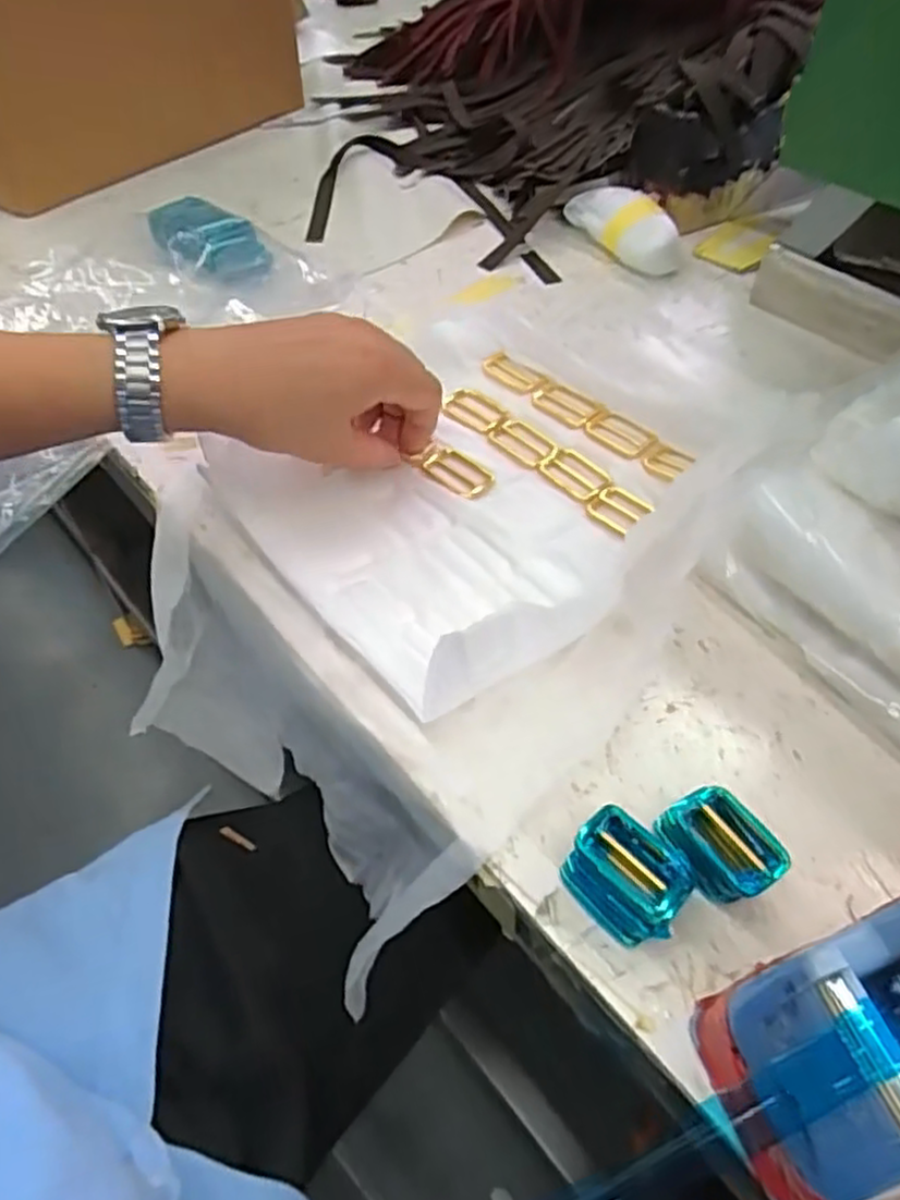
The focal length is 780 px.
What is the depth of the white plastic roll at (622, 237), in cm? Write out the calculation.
Endpoints: (582, 192), (678, 270)
Physical span ~ 10.6 cm
Apparent span = sqrt((678 - 582)**2 + (270 - 192)**2) = 124 px
Depth = focal length * physical span / apparent span = 780 * 10.6 / 124 = 66.7 cm
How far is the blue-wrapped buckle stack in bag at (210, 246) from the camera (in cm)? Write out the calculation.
Endpoints: (148, 213), (270, 267)
Physical span ~ 11.2 cm
Apparent span = sqrt((270 - 148)**2 + (267 - 213)**2) = 133 px
Depth = focal length * physical span / apparent span = 780 * 11.2 / 133 = 65.7 cm
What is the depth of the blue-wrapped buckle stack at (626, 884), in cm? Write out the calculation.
Endpoints: (576, 835), (673, 920)
Physical span ~ 5.4 cm
Apparent span = sqrt((673 - 576)**2 + (920 - 835)**2) = 129 px
Depth = focal length * physical span / apparent span = 780 * 5.4 / 129 = 32.7 cm
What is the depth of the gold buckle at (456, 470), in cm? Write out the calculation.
Endpoints: (422, 452), (488, 492)
Physical span ~ 4.9 cm
Apparent span = sqrt((488 - 422)**2 + (492 - 452)**2) = 77 px
Depth = focal length * physical span / apparent span = 780 * 4.9 / 77 = 49.6 cm
